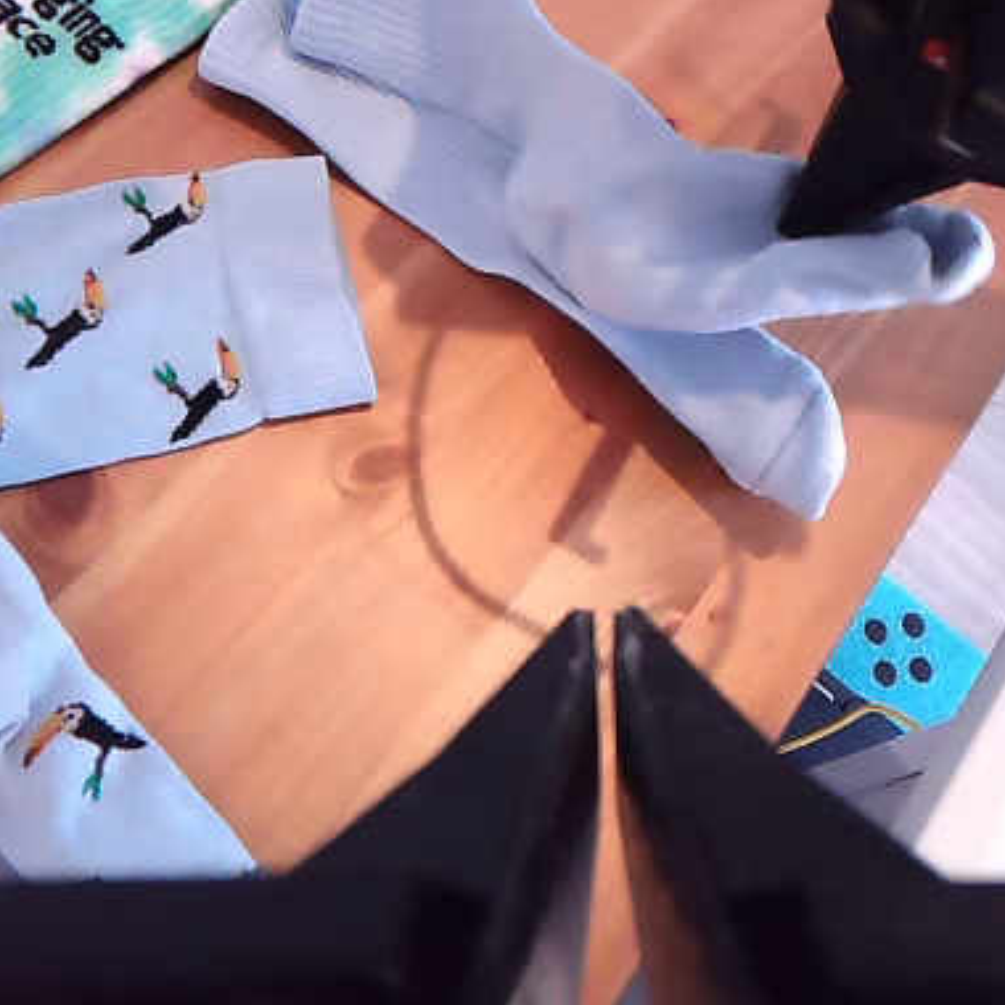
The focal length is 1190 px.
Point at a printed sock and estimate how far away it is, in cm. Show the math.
Location: (138, 318)
Opposite edges: (80, 191), (139, 455)
Apparent size = √((139 - 80)² + (455 - 191)²) = 271 px
Actual size ≈ 7.9 cm
Depth = focal length · actual size / apparent size = 1190 · 7.9 / 271 = 34.7 cm
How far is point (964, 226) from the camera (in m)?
0.321
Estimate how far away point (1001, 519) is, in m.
1.356
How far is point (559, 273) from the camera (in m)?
0.359
